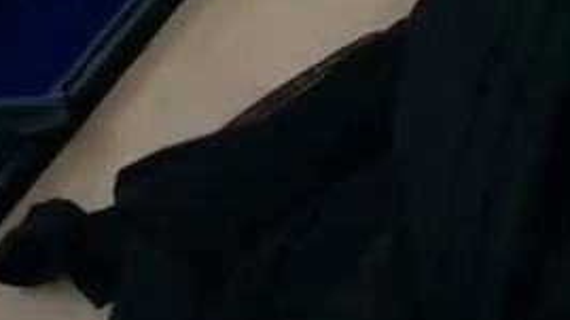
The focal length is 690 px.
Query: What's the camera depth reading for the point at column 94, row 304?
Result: That's 394 millimetres.
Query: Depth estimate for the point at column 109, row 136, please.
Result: Approximately 449 millimetres.
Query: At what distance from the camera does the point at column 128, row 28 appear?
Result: Somewhere near 465 millimetres.
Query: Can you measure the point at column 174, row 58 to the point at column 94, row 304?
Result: Approximately 161 millimetres.
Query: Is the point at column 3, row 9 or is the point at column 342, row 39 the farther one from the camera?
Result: The point at column 3, row 9 is the more distant one.
